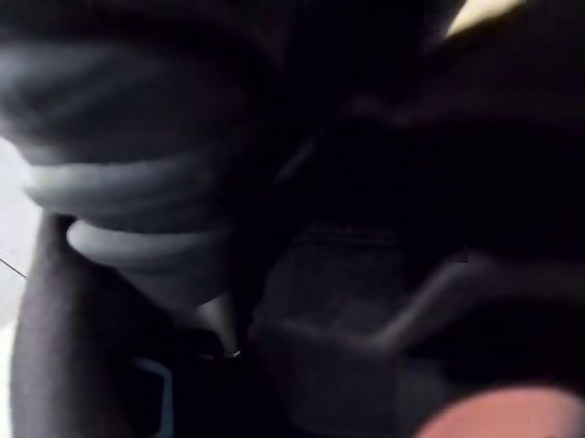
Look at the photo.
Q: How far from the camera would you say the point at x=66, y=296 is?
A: 6.8 cm.
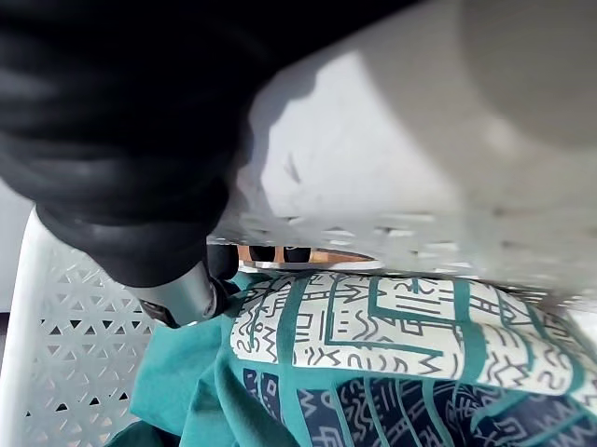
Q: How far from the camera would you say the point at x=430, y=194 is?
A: 4.9 cm.
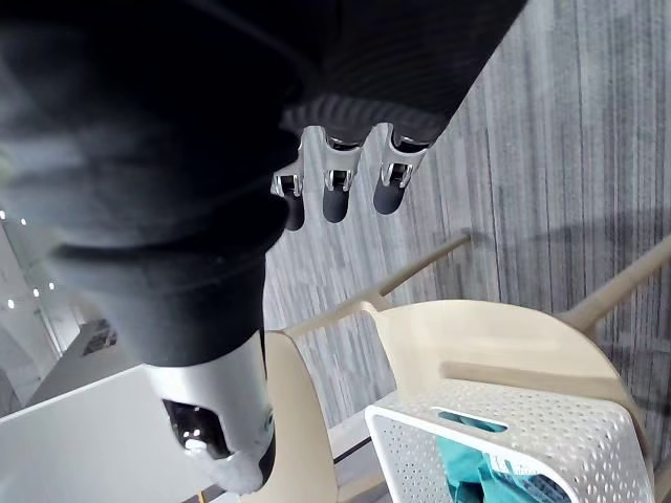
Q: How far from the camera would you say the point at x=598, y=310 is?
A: 36.9 cm.
